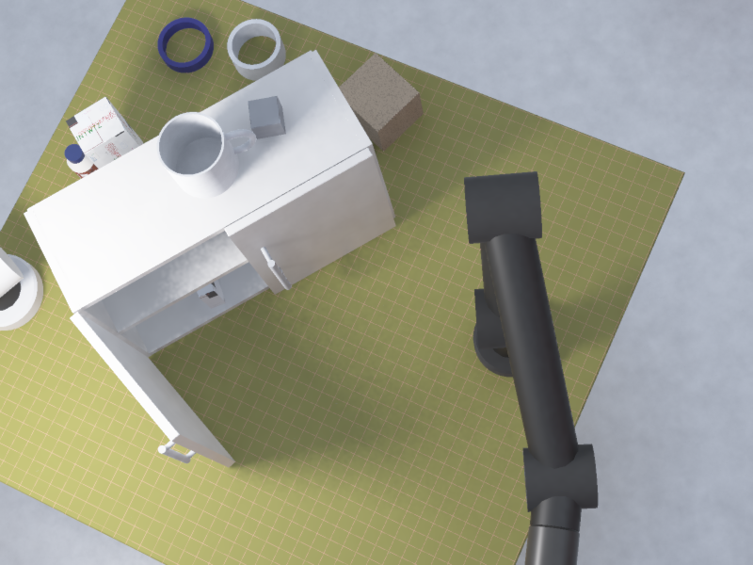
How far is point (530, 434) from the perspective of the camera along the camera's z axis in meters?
1.675

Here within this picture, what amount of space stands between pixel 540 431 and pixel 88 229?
68.3cm

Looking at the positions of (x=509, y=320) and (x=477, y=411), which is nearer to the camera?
(x=509, y=320)

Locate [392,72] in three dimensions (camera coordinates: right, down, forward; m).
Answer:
(0.025, -0.339, 1.975)

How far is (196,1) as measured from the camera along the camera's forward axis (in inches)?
84.54

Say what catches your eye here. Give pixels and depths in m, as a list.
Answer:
- box (103, 133): 1.894 m

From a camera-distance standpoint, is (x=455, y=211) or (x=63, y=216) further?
(x=455, y=211)

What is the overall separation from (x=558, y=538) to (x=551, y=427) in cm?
15.0

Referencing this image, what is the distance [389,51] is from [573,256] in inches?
49.14

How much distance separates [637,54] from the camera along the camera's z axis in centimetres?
297.4

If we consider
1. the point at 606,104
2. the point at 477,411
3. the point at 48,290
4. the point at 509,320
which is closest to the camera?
the point at 509,320

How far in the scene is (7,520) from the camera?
286.0 cm

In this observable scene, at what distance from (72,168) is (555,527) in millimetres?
976

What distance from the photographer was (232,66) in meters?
2.108

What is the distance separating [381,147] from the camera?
202.2 centimetres

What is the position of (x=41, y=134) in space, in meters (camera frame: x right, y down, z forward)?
(-0.846, -0.375, 3.099)

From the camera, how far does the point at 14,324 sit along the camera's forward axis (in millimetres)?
2009

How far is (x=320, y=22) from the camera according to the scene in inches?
121.67
